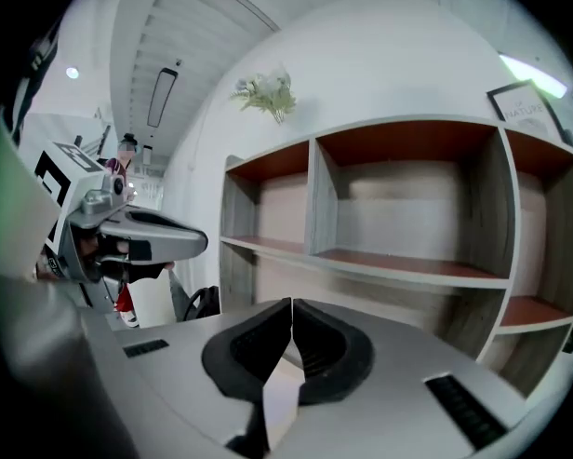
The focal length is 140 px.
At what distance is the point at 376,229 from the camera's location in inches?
11.05

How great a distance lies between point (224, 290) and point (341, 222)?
1.429 ft

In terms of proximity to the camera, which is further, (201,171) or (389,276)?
(201,171)

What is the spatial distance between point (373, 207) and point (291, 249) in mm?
207

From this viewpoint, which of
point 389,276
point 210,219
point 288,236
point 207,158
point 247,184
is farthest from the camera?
point 207,158

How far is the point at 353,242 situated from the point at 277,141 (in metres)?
0.441

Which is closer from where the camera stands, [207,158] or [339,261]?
[339,261]

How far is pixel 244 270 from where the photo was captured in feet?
1.672

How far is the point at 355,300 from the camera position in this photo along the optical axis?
296 millimetres

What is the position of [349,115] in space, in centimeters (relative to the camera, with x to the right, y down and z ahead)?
(17.6, -32.3, 31.3)

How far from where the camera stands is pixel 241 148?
630 millimetres

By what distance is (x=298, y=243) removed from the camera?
38.2cm

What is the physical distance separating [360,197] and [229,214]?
0.394 metres

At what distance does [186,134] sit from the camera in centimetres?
180.3

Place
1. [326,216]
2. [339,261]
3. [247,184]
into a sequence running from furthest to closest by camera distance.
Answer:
[247,184] > [326,216] > [339,261]

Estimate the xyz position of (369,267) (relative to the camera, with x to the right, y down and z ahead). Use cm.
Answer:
(11.3, 5.3, 17.2)

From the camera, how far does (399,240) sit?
25.0 cm

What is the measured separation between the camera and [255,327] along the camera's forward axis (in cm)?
6.4

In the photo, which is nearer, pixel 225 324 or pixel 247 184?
pixel 225 324

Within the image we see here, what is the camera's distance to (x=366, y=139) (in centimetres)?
20.2

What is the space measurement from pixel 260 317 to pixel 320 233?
0.207 metres

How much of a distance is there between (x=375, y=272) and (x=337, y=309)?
121mm

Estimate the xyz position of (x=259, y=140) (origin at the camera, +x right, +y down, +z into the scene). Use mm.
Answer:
(-122, -388, 547)
